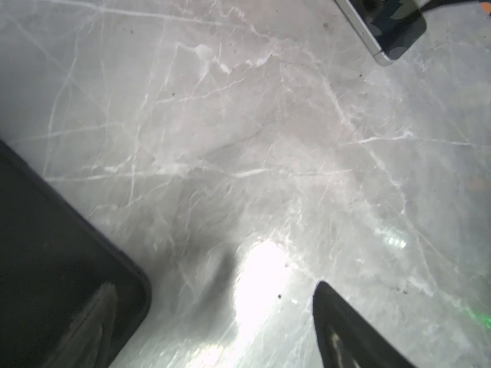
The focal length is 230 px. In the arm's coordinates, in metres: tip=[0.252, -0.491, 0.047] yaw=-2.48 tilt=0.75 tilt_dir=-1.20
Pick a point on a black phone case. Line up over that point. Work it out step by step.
Black phone case: pixel (6, 263)
Spot straight below the gripper: (199, 280)
Offset right in the image ≈ -0.089 m
Offset up in the image ≈ 0.012 m
Image right, in the arm's axes = (cos(yaw), sin(yaw)) = (cos(-2.48), sin(-2.48)) = (-0.789, -0.614)
Image up, in the arm's axes = (-sin(yaw), cos(yaw)) = (0.614, -0.789)
Move = offset right · image right + offset up · image up = -0.089 · (-0.789, -0.614) + 0.012 · (0.614, -0.789) = (0.078, 0.045) m
Goal = tip + move = (0.252, -0.491) + (0.078, 0.045) = (0.330, -0.446) m
Distance to move = √(0.078² + 0.045²) = 0.090 m
Lined up before the move (within 0.02 m)? 0.090 ≥ 0.02, so no
